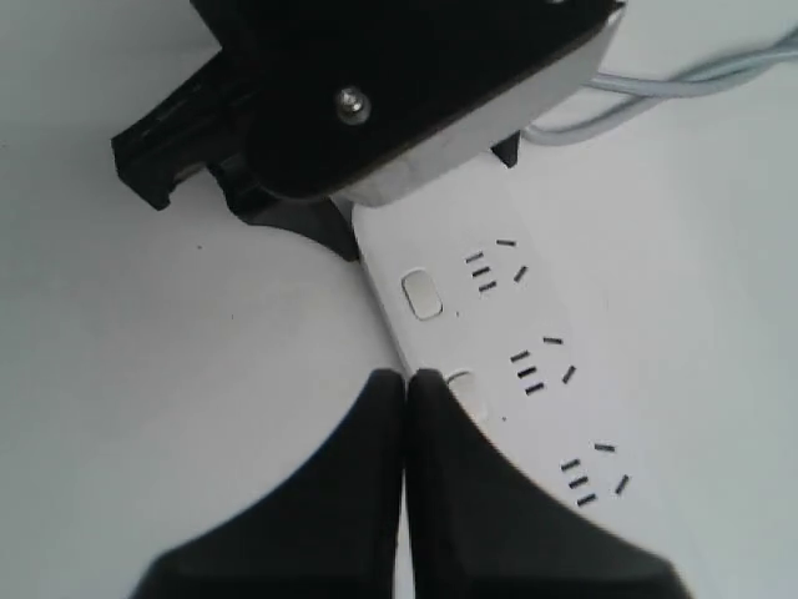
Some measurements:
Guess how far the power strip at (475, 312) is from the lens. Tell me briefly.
Around 23.4 cm.

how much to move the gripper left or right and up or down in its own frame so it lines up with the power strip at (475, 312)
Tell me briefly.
Move 2.9 cm right and 2.2 cm down.

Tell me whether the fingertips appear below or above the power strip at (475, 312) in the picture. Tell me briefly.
In the picture, the fingertips are below the power strip at (475, 312).

